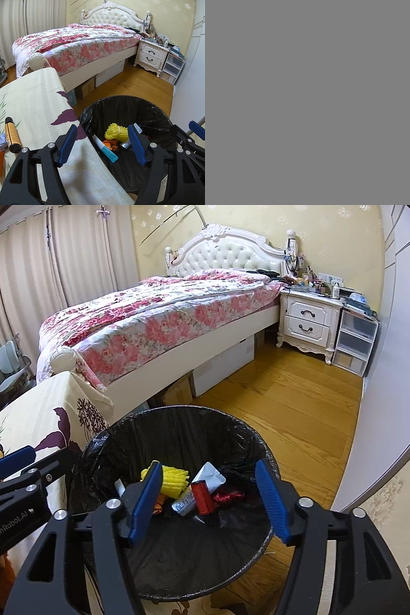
how far is the bin at column 193, row 426 from the spot at pixel column 308, row 444 in real life Answer: 30.8 inches
How far does the spot at pixel column 308, row 444 lie from the point of view of this shot? Answer: 33.7 inches
I'm checking: the spot at pixel column 112, row 453 further than 5 inches from the camera? Answer: Yes
What is the distance between the camera and the spot at pixel column 202, row 352? Answer: 39.5 inches
The spot at pixel column 149, row 271 is further than the spot at pixel column 166, row 337 by how much? Answer: 72.2 inches
depth of the bin at column 193, row 426 Answer: 11.8 inches
